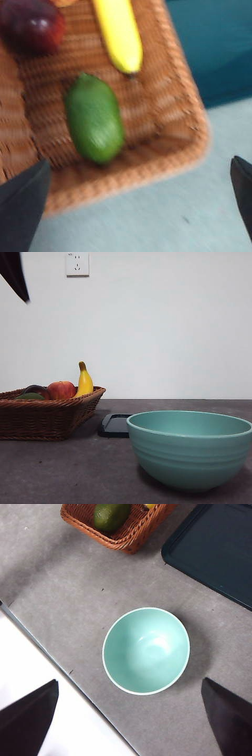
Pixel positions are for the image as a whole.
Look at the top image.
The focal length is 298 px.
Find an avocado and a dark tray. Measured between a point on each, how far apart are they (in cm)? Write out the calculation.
Avocado: at (93, 118), depth ~ 26.4 cm
Dark tray: at (249, 35), depth ~ 40.8 cm
Offset across the image ~ 21.5 cm
Depth offset = 40.8 - 26.4 = 14.4 cm
Total distance = sqrt(offset across the image**2 + depth offset**2) = sqrt(21.5**2 + 14.4**2) = 25.9 cm
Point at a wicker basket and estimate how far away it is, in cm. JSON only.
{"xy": [198, 134], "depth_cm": 28.4}
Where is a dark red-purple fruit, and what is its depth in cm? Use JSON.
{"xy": [30, 21], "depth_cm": 27.1}
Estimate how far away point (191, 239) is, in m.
0.314
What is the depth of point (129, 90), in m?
0.336
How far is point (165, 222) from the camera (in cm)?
31.3
